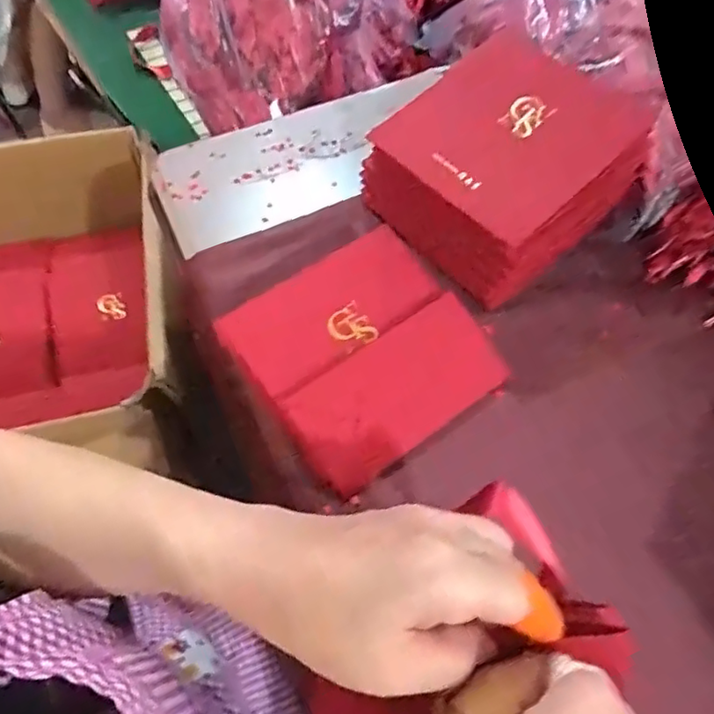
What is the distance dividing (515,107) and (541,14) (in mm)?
125

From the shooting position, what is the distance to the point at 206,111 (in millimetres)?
700

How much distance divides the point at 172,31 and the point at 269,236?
1.409 feet

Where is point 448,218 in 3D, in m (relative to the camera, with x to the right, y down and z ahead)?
(0.063, -0.095, 0.412)

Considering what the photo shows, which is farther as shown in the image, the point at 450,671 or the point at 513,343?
the point at 513,343

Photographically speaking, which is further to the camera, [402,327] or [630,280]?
[630,280]

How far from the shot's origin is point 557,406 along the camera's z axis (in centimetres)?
39.7

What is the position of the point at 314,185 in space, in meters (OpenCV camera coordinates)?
(-0.036, -0.145, 0.507)

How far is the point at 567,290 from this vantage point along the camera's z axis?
43.7 centimetres

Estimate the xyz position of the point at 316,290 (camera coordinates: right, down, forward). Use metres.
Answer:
(-0.028, -0.045, 0.409)

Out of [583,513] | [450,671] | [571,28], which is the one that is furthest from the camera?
[571,28]

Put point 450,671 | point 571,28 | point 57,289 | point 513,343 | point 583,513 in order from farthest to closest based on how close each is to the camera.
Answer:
1. point 57,289
2. point 571,28
3. point 513,343
4. point 583,513
5. point 450,671

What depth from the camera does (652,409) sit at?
1.288ft

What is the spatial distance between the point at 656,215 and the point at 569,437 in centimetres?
18.4

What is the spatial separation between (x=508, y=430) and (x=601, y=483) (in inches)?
2.52

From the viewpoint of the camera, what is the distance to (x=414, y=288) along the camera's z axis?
1.362ft

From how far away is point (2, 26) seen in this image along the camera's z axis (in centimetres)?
136.4

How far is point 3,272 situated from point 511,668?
0.746 meters

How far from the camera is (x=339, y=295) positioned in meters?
0.408

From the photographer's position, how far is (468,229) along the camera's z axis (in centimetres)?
40.4

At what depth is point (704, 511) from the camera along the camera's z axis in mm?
355

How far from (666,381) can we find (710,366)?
3.5 cm

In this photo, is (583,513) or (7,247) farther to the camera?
(7,247)
